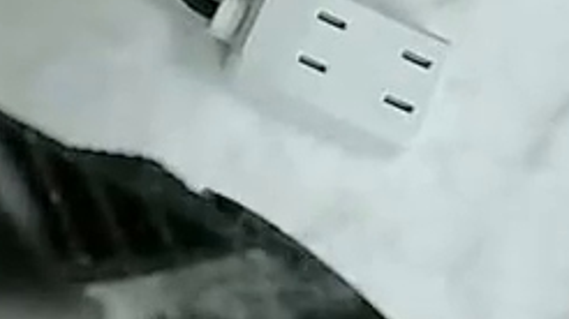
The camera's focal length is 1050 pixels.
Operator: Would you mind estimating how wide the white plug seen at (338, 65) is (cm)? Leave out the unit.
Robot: 3.3
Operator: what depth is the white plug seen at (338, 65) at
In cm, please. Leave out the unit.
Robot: 25.6
